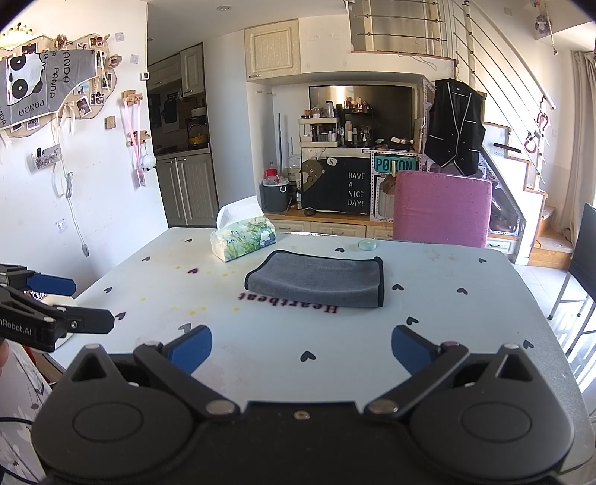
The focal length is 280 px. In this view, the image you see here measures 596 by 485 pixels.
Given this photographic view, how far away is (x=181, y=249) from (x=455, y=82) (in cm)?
197.9

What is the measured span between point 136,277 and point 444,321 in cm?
73.4

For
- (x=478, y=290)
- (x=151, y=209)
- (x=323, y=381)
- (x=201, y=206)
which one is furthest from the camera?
(x=201, y=206)

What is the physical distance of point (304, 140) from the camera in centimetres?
221.7

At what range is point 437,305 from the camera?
544 millimetres

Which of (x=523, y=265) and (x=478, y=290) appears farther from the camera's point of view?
(x=523, y=265)

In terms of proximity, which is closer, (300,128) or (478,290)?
(478,290)

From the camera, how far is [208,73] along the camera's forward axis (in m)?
1.842

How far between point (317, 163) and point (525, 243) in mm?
1938

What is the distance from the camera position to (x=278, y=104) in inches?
86.23

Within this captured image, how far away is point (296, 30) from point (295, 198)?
5.035 ft

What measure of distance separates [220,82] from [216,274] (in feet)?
6.396

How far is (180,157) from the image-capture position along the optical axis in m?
2.448

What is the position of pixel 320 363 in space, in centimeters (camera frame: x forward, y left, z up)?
(41.2, -2.7, -16.5)

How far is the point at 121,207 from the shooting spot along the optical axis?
114.7 cm

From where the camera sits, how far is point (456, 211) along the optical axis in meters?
1.677

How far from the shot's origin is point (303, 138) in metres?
2.225

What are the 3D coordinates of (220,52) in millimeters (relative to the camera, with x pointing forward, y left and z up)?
(1730, 673, 1681)

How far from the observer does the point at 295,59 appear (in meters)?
1.646

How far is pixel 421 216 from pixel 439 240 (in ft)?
0.733

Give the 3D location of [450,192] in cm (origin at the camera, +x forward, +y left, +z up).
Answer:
(165.6, -99.9, 44.5)

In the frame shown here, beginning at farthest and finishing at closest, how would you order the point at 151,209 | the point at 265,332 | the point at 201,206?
the point at 201,206 > the point at 151,209 > the point at 265,332

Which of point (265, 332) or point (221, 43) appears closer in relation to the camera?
point (265, 332)
